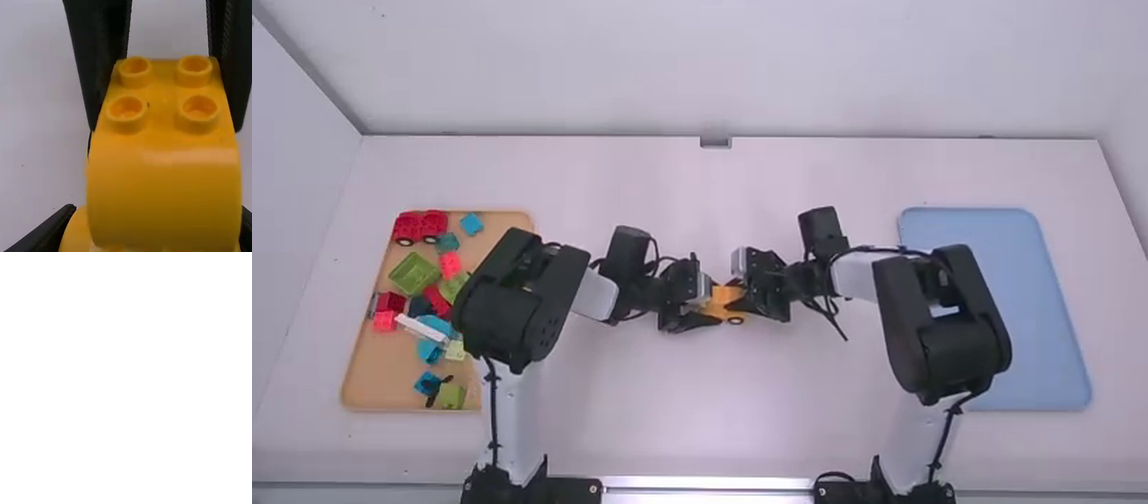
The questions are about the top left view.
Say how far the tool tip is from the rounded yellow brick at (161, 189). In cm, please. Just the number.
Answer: 5.2
